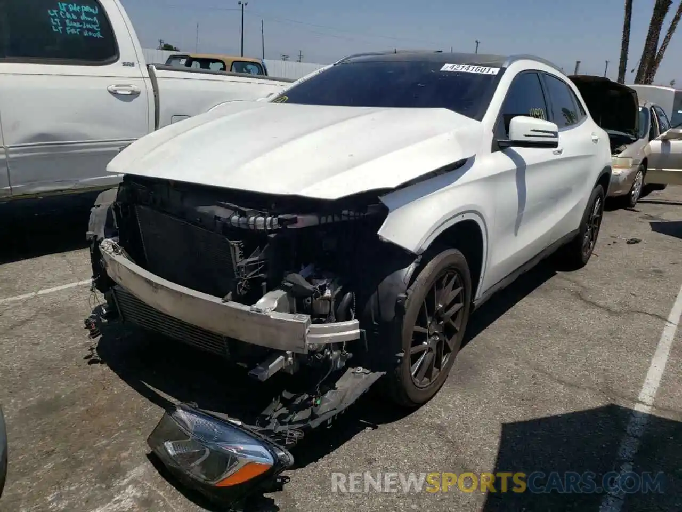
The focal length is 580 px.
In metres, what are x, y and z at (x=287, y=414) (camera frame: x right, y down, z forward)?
(-0.23, 0.68, 2.46)

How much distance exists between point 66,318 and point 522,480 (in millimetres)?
3163

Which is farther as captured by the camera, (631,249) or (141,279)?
(631,249)

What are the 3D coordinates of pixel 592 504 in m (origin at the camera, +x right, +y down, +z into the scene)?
(1.12, 1.10, 2.55)

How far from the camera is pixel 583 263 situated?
18.6 ft

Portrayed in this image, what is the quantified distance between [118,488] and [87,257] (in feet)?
10.9

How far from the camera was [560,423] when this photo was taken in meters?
3.12

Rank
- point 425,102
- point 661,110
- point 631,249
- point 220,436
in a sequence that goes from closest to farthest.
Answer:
point 220,436, point 425,102, point 631,249, point 661,110

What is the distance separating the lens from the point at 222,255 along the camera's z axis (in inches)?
103

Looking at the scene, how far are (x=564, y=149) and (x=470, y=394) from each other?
2171 mm

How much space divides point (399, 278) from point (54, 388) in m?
2.05

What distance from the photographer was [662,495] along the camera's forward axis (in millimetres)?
2627

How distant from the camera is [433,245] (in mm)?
2973

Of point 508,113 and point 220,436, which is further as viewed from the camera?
point 508,113

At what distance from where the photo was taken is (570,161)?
4570mm

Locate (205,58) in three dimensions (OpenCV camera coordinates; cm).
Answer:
(-261, -381, 1112)

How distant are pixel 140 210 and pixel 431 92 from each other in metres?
1.88

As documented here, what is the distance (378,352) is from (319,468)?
1.98ft

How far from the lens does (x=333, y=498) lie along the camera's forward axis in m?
2.49

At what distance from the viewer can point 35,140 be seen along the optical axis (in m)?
4.72

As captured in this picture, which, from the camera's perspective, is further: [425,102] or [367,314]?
[425,102]

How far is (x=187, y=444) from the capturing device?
2449mm

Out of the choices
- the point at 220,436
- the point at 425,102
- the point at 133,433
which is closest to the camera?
the point at 220,436
